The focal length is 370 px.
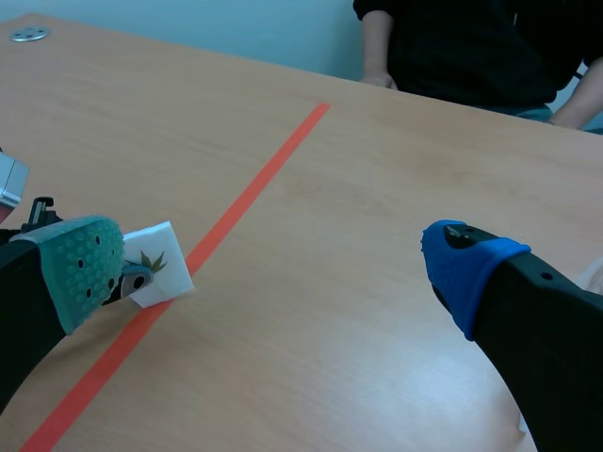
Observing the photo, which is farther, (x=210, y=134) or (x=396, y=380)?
(x=210, y=134)

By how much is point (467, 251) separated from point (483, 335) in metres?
0.021

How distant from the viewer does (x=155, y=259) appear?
0.314 metres

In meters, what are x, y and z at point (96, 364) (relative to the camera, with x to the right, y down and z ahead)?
(-0.179, 0.119, 0.308)

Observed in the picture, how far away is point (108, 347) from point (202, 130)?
1.093 feet

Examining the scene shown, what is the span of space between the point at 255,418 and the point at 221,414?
0.088 ft

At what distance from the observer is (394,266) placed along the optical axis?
38.3 centimetres

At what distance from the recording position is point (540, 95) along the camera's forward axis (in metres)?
0.746

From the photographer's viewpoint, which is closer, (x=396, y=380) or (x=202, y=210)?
(x=396, y=380)

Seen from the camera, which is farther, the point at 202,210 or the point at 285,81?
the point at 285,81

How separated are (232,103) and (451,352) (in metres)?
0.483

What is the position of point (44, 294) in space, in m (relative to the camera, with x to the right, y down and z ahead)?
(-0.061, 0.016, 0.085)

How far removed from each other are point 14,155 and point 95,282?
1.757 feet

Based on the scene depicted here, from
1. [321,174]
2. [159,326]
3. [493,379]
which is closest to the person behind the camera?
[493,379]

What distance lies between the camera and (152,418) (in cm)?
28.2

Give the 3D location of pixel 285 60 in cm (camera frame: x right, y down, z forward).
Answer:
(-6.6, -50.6, 113.6)

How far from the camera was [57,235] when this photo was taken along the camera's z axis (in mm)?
87

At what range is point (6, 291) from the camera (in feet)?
0.248

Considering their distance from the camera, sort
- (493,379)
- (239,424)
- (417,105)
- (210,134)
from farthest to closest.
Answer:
(417,105), (210,134), (493,379), (239,424)

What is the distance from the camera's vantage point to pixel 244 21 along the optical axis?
1.032 m

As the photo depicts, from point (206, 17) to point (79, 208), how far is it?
79.5 centimetres

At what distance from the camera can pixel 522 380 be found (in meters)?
0.078

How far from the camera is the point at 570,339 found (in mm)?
64
